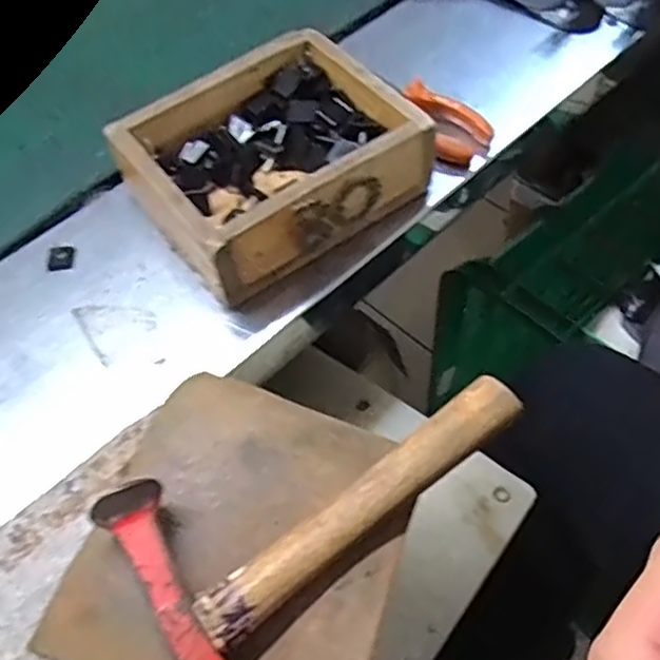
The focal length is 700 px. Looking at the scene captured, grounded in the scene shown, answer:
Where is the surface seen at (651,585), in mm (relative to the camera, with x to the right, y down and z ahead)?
(82, 65, 177)

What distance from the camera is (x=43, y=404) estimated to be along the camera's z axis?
437mm

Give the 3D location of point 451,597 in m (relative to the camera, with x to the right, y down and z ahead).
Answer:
(0.082, 0.180, 0.467)

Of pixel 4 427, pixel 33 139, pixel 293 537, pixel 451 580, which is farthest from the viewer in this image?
pixel 33 139

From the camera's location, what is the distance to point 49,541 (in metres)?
0.353

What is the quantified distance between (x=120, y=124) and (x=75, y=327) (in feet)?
0.483

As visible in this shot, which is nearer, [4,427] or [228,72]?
[4,427]

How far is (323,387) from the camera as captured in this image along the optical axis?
55.0cm

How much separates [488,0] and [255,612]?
563 millimetres

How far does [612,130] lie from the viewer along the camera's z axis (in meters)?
0.860

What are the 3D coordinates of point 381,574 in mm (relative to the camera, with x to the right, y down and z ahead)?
(25, 117, 335)

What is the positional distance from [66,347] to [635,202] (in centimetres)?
62.1

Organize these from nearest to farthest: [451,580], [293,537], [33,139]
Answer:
[293,537], [451,580], [33,139]

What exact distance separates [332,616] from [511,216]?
110.4cm

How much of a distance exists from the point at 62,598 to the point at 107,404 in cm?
12.8

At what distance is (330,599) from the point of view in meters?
0.327

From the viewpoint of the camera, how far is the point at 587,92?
81.2 cm

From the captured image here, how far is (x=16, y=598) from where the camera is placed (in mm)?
339

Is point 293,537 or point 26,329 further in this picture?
point 26,329

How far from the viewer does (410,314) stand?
1.421 m

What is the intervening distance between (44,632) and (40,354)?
0.618 feet

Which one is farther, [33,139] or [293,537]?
[33,139]

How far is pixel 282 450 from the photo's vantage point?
1.229 ft
